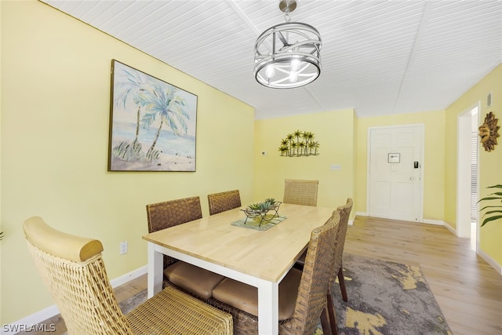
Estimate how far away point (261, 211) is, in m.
1.70
